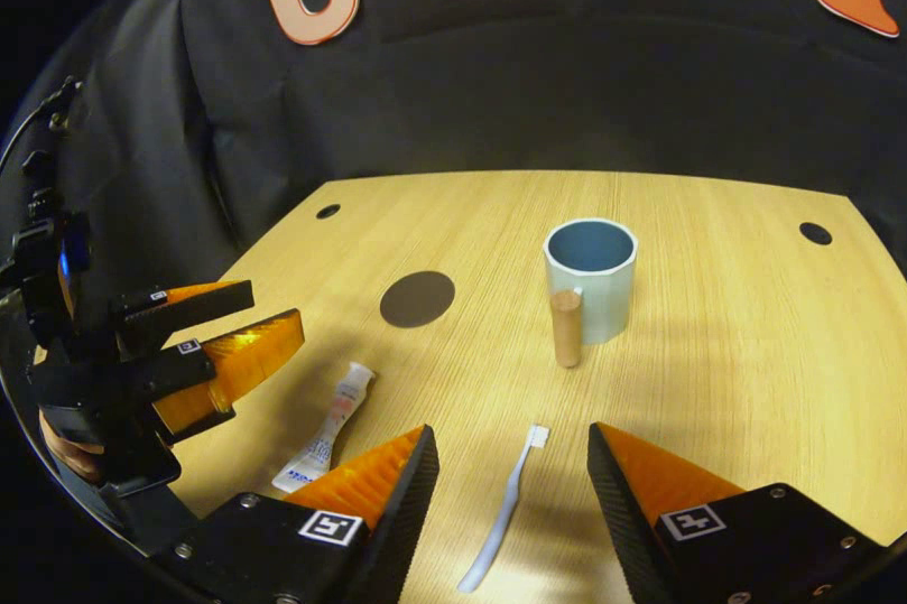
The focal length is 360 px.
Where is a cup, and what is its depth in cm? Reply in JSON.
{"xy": [589, 247], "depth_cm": 32.4}
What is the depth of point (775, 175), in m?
0.42
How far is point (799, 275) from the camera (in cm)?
31.7
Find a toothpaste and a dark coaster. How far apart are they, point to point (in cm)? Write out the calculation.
Toothpaste: at (309, 462), depth ≈ 22.1 cm
Dark coaster: at (419, 294), depth ≈ 40.7 cm
Offset across the image ≈ 15.6 cm
Depth offset = 40.7 − 22.1 = 18.6 cm
Total distance = √(offset across the image² + depth offset²) = √(15.6² + 18.6²) = 24.3 cm
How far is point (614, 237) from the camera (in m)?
0.30
